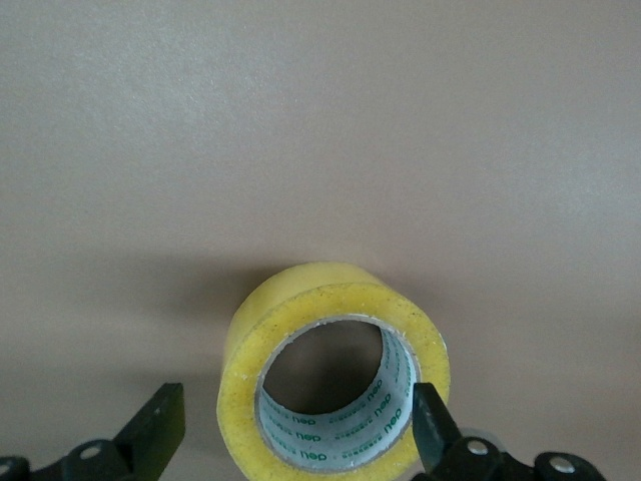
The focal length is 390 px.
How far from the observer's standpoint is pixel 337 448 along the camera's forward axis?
200 millimetres

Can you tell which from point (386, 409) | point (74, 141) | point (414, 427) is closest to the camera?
point (414, 427)

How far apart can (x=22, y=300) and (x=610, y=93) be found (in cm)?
34.6

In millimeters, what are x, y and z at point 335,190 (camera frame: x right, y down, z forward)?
(6, -29, 208)

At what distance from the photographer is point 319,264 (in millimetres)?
206

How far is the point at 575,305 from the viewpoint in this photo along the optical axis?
257 mm

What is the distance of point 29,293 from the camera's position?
0.600ft

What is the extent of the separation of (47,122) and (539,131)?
261 millimetres

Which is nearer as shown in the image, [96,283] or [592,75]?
[96,283]

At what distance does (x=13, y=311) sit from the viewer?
183mm

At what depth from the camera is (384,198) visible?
0.215 metres

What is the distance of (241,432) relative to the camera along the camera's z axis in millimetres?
170

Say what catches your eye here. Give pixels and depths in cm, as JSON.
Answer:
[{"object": "tape", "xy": [301, 312], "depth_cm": 16.1}]

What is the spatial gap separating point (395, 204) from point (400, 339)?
0.076 meters

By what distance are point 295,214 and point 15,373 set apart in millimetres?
157

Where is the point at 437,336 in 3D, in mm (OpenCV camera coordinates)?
(53, 42, 180)

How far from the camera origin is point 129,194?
0.611ft

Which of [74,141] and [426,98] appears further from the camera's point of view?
[426,98]
